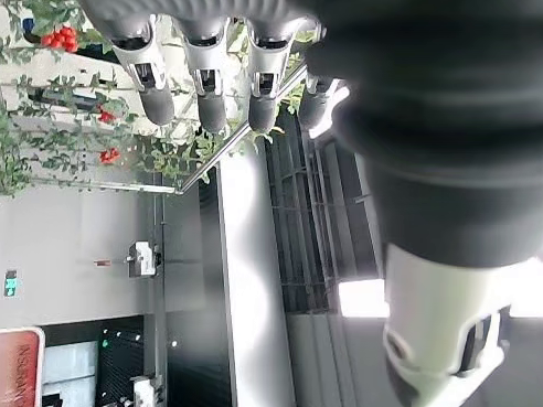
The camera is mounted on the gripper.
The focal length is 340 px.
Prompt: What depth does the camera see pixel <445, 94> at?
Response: 5.6 centimeters

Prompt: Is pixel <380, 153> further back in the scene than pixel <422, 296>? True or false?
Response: false

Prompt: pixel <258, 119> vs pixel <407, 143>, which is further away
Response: pixel <258, 119>

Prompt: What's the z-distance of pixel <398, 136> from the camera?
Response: 6.4 centimeters

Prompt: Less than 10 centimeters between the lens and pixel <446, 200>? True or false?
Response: true

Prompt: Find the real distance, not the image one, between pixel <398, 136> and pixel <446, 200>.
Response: 1.7 centimeters

